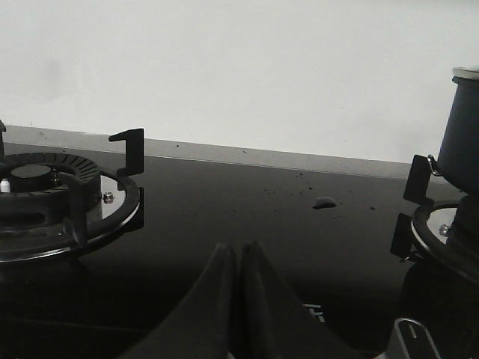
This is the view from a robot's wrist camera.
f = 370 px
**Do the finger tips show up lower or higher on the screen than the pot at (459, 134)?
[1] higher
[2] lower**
2

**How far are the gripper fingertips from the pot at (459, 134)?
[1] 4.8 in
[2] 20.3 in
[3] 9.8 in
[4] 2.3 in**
3

